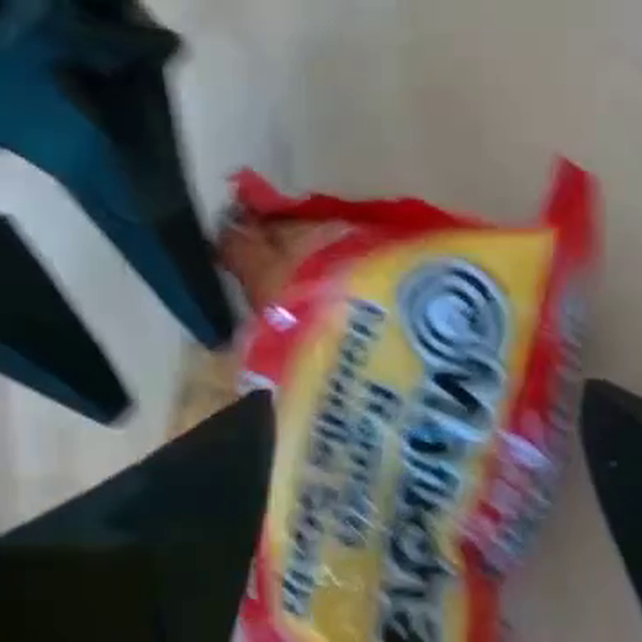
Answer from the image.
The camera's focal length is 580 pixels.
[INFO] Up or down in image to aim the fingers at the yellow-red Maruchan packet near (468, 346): up
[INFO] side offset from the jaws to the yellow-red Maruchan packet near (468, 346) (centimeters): right by 0.8
